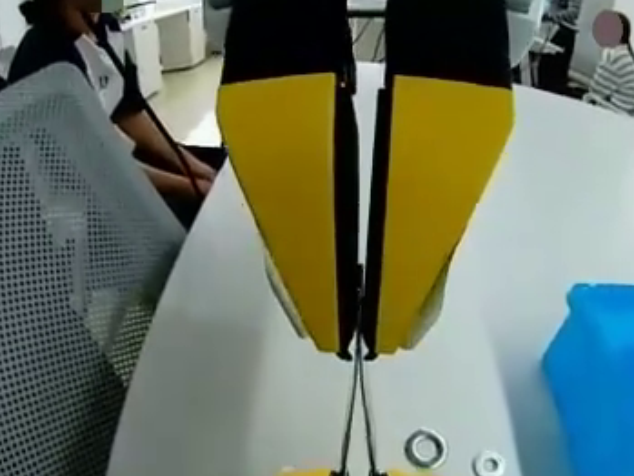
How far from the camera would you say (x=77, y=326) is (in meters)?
0.187

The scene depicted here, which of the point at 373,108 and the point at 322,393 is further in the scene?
the point at 373,108

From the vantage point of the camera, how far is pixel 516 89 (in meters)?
0.640

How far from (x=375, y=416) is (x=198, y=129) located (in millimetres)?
2434

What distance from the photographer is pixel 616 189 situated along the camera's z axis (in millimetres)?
353

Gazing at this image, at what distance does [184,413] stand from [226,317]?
6.3 cm

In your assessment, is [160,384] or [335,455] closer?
[335,455]

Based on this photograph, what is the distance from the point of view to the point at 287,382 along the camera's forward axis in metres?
0.179

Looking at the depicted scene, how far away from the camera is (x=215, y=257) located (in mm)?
253

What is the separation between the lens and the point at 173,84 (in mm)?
3336

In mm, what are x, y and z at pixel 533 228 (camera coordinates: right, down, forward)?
(176, -13, 281)

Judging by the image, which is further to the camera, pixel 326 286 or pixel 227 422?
pixel 227 422

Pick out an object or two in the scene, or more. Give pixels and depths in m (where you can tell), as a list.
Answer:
- washers [422, 447]: 0.149 m
- tweezers [355, 400]

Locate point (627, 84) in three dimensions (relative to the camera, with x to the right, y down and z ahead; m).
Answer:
(1.580, -0.913, 1.430)

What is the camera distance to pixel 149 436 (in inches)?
6.06

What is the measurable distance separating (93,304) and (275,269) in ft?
0.632

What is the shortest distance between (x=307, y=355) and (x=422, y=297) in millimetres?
144

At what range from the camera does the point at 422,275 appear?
0.058 meters
